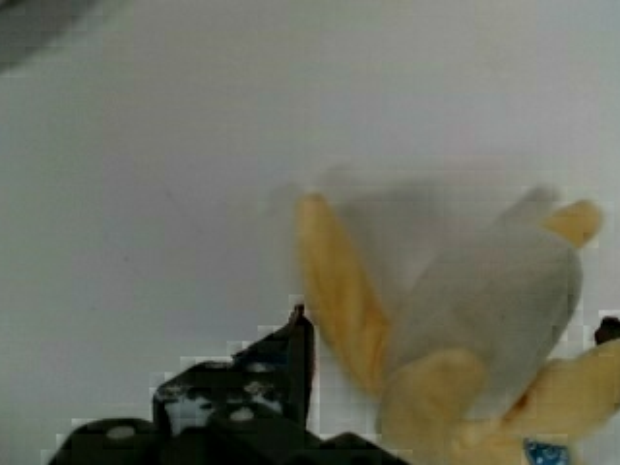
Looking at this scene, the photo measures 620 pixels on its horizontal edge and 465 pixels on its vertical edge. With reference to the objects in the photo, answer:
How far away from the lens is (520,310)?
0.501 feet

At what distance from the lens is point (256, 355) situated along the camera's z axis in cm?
12.9

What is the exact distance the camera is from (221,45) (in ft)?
0.593

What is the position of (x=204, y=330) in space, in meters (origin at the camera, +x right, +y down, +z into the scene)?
(-0.032, 0.030, 0.184)

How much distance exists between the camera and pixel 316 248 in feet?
0.587

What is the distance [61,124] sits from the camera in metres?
0.185

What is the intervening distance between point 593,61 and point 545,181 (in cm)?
3.9

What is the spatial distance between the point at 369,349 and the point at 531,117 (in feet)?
0.284

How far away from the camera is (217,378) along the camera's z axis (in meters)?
0.118

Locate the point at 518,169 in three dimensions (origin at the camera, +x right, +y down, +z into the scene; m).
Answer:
(0.064, -0.019, 0.182)

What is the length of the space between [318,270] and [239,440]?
0.089m

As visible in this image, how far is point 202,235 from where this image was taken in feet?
0.601

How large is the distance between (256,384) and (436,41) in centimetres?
11.8

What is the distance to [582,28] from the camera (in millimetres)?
178

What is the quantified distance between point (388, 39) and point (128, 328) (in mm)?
117

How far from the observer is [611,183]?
180 mm

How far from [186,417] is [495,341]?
3.22 inches

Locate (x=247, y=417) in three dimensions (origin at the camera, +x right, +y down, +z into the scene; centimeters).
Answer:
(-1.0, 3.1, 10.0)
